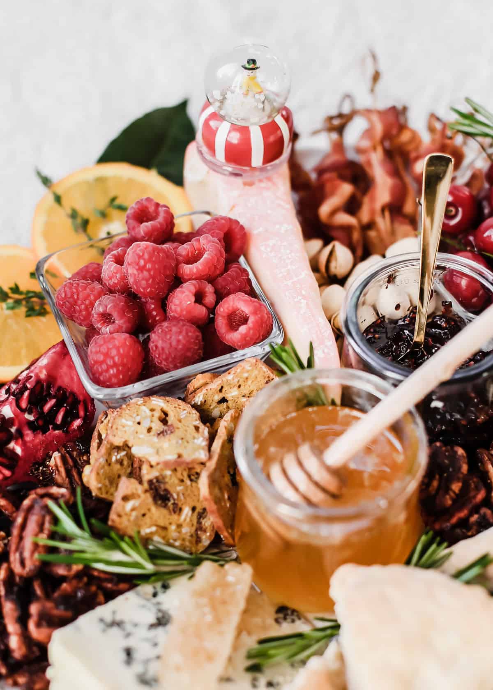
How far off is the glass jar of honey @ (340, 520) from the gold spoon @ (431, 232), in inches? A rough figure will do. Number only. Answer: 5
How wide does the hand have to open to take the bowl of raspberries @ (159, 305), in inches? A rough figure will do. Number only. Answer: 3
How wide is the square glass bowl @ (77, 334), so I know how far to open the claw, in inches? A rough figure will do. Number only. Answer: 4
